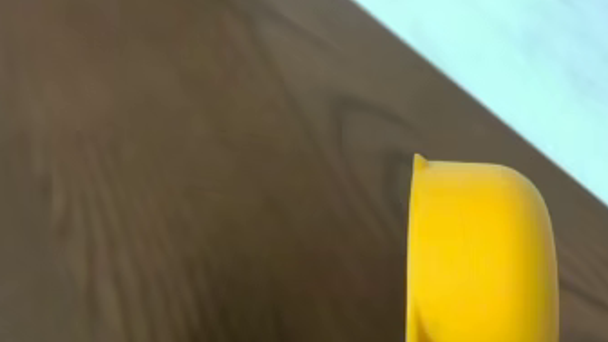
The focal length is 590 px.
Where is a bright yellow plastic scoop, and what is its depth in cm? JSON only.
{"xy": [482, 254], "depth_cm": 11.3}
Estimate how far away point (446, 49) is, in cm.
53.2
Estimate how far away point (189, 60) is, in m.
0.583
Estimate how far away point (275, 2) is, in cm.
64.8
